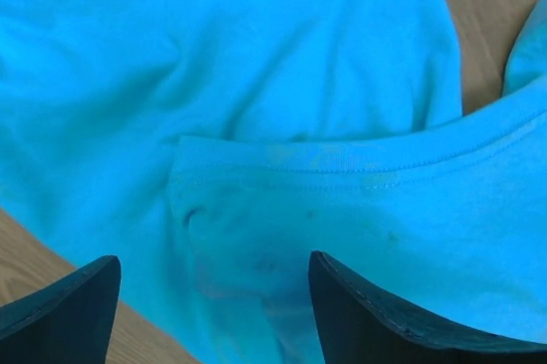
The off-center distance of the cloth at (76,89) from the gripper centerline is 6 cm to the left.
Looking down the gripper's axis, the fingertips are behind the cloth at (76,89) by 7 cm.
